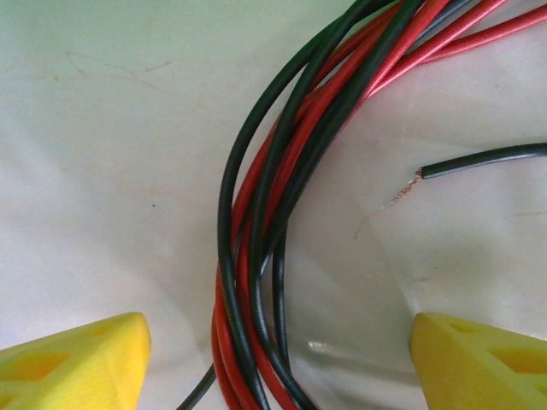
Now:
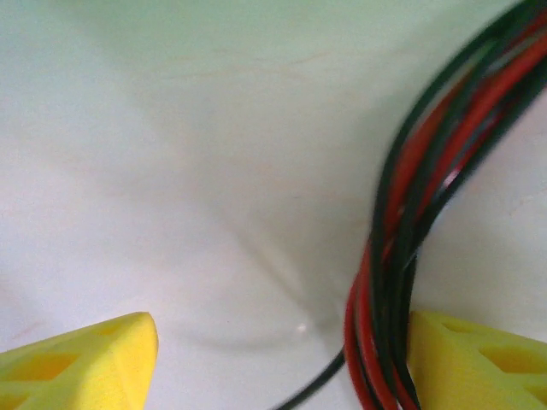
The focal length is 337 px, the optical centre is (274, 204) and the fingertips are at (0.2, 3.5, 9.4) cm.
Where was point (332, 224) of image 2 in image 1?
[193, 235]
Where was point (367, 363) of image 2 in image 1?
[227, 368]
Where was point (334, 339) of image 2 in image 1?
[208, 352]
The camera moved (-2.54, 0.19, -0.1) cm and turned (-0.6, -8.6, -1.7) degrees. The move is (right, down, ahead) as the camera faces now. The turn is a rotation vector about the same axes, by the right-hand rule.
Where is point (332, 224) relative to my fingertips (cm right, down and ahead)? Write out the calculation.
Match in image 1: (193, 235)
Lens distortion: small
With the camera's turn undone = (193, 235) rotated by (0.6, 8.6, 1.7) degrees = (244, 229)
Disparity in x = 244 - 332 = -88 px
Pixels from centre = 244 - 274 = -30 px
Depth = (focal length × move right - pixels from centre × move ahead) / disparity = (337 × (-2.54) - (-30) × (-0.1)) / (-88) = (-855.98 - 3) / (-88) = -858.98 / (-88) = 9.8 cm
Right of the camera = (x - centre x) × depth / focal length = (332 - 274) × 9.8 / 337 = 1.7 cm
Down from the camera = (y - centre y) × depth / focal length = (224 - 204) × 9.8 / 337 = 0.6 cm
Offset = (right, down, depth) - fingertips = (1.7, 0.6, 9.8) - (0.2, 3.5, 9.4) = (1.5, -2.9, 0.4) cm
Would the fingertips close on that exact spot? no
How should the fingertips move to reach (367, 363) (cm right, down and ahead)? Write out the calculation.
Match in image 1: (227, 368)
Lens distortion: small
With the camera's turn undone = (227, 368) rotated by (0.6, 8.6, 1.7) degrees = (273, 361)
Disparity in x = 273 - 367 = -94 px
Pixels from centre = 273 - 274 = -1 px
Depth = (focal length × move right - pixels from centre × move ahead) / disparity = (337 × (-2.54) - (-1) × (-0.1)) / (-94) = (-855.98 - 0.1) / (-94) = -856.08 / (-94) = 9.1 cm
Right of the camera = (x - centre x) × depth / focal length = (367 - 274) × 9.1 / 337 = 2.5 cm
Down from the camera = (y - centre y) × depth / focal length = (363 - 204) × 9.1 / 337 = 4.3 cm
Offset = (right, down, depth) - fingertips = (2.5, 4.3, 9.1) - (0.2, 3.5, 9.4) = (2.3, 0.8, -0.3) cm
Would the fingertips close on that exact spot? maybe
